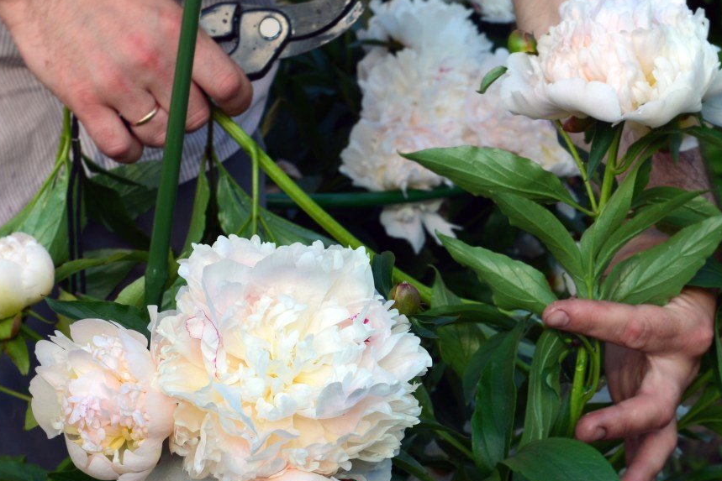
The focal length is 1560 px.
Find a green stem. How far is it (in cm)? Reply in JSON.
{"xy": [305, 200], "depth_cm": 99.1}
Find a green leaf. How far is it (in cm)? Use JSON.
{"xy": [492, 173], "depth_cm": 93.4}
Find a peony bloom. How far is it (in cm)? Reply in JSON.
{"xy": [280, 373], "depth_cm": 74.7}
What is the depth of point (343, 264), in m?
0.777
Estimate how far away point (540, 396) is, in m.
0.898
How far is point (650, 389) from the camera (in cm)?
93.5
